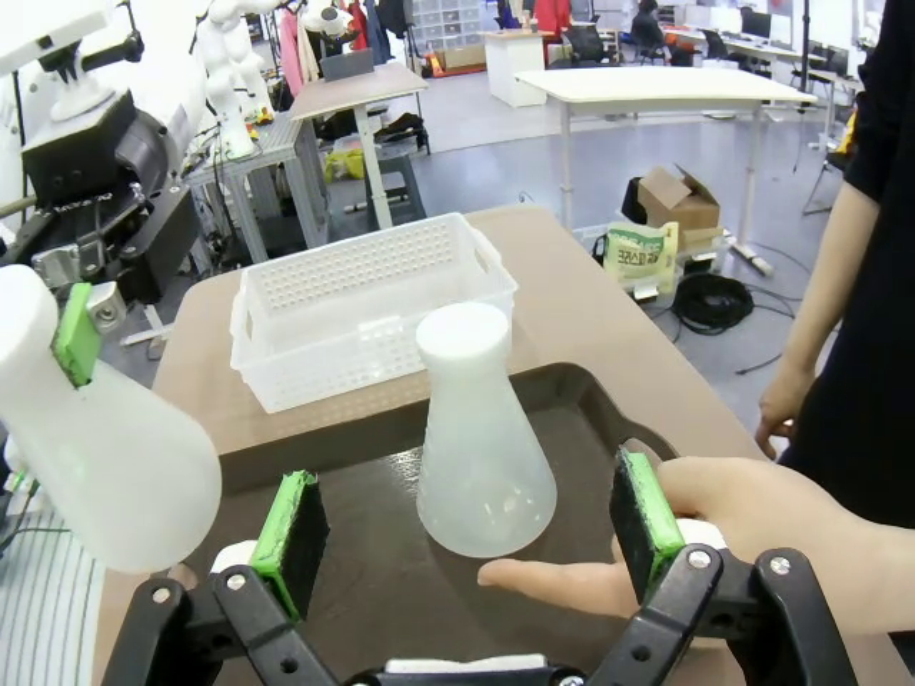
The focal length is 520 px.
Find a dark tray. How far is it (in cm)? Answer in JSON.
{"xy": [395, 596], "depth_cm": 33.6}
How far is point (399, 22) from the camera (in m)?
3.702
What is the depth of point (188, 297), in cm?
73.9
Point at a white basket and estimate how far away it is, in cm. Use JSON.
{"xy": [325, 317], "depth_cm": 63.4}
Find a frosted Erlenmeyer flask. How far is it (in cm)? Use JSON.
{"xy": [125, 465], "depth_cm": 19.0}
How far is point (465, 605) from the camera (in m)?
0.325
